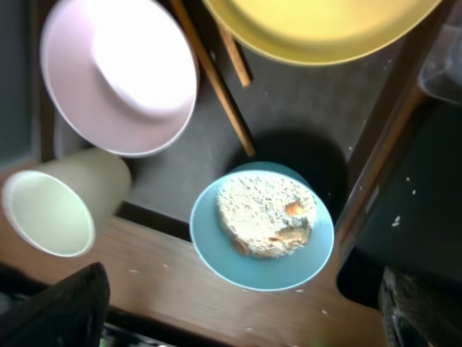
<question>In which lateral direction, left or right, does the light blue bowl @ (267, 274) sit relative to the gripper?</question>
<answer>Right.</answer>
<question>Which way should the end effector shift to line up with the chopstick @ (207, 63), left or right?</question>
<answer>Left.</answer>
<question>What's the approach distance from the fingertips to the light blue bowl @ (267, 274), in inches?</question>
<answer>Approx. 6.2 in.</answer>
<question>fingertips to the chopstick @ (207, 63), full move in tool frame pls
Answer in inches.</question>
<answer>Left: 1.1 in; up: 1.9 in; forward: 7.7 in.</answer>
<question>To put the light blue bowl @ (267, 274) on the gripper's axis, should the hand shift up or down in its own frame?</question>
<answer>Down.</answer>
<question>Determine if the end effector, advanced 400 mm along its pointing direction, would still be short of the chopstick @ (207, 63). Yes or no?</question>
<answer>No.</answer>
